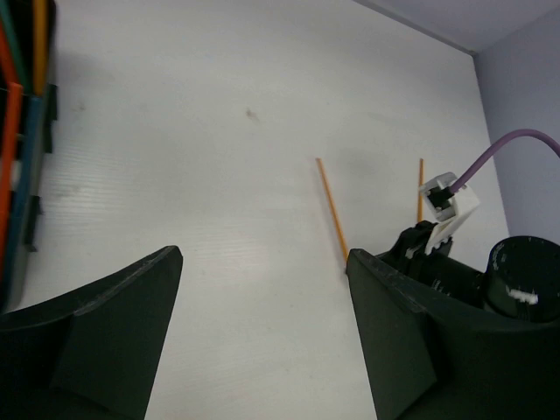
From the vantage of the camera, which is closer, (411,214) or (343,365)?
(343,365)

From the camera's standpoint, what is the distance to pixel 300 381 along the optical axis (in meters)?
0.402

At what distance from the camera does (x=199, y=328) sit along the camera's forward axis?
1.161ft

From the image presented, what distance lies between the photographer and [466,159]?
694 mm

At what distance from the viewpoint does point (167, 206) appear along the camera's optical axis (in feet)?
1.181

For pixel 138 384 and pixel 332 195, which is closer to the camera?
pixel 138 384

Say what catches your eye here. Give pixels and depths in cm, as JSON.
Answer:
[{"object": "caddy", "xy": [32, 223], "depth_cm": 24.3}]

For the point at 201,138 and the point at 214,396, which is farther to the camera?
the point at 201,138

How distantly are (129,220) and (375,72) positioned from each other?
1.572 ft

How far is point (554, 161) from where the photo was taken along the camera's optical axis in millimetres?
706

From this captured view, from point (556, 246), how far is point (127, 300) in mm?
300

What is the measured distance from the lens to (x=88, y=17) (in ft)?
1.159

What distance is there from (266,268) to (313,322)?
0.094m

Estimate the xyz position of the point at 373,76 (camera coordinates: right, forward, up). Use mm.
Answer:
(166, 584, 238)

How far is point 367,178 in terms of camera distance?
0.528m

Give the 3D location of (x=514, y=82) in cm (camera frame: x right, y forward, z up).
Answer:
(54.2, 76.8, 30.1)

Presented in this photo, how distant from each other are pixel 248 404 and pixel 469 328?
361 millimetres

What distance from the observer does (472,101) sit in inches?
29.66
